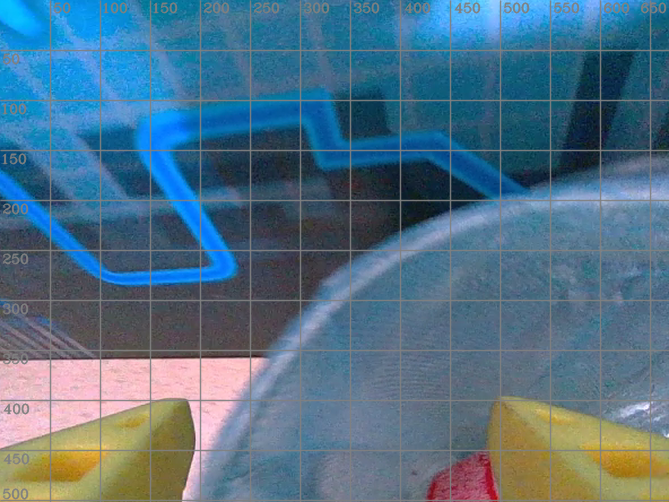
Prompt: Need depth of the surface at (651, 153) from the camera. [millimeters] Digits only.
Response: 227

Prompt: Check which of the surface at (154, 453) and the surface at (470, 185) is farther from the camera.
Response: surface at (470, 185)

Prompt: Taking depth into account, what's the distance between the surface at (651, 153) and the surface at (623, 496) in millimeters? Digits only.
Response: 228

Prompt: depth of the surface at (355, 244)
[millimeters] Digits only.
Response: 307

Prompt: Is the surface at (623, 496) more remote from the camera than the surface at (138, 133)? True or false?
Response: False

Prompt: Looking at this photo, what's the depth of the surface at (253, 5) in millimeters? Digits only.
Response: 186

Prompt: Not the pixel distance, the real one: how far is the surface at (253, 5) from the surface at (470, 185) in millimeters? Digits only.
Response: 148

